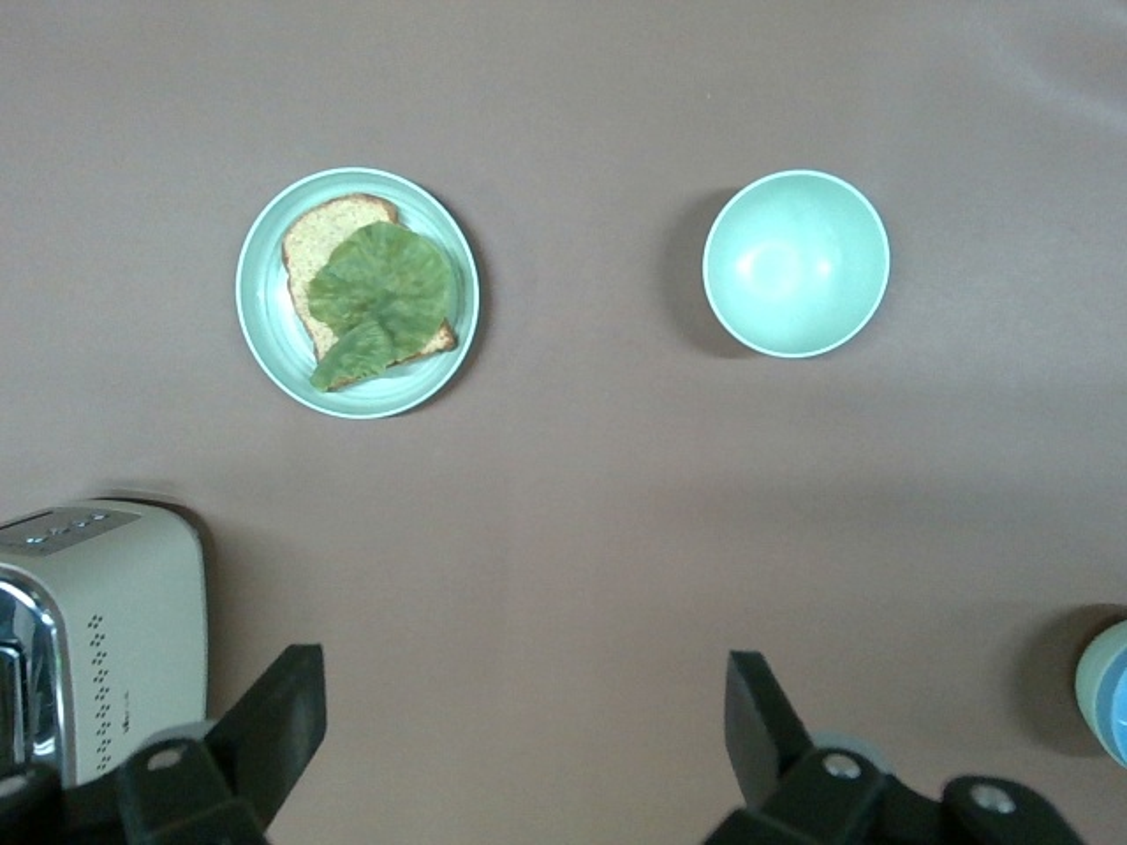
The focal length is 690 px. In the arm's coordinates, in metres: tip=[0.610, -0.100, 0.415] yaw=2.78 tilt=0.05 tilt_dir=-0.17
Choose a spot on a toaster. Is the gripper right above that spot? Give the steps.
Toaster: pixel (99, 634)
Where the gripper would land: (582, 455)
Error right in the image ≈ -0.331 m
Error up in the image ≈ -0.103 m
Image right, in the arm's axes = (cos(yaw), sin(yaw)) = (cos(2.78), sin(2.78)) = (-0.935, 0.354)
Image up, in the arm's axes = (-sin(yaw), cos(yaw)) = (-0.354, -0.935)
Move = error right × image right + error up × image up = -0.331 × (-0.935, 0.354) + (-0.103) × (-0.354, -0.935) = (0.346, -0.021) m
Goal = tip + move = (0.610, -0.100) + (0.346, -0.021) = (0.956, -0.121) m
Length of the move = √(0.346² + (-0.021)²) = 0.347 m
Lined up (within 0.02 m)? 0.347 ≥ 0.02, so no
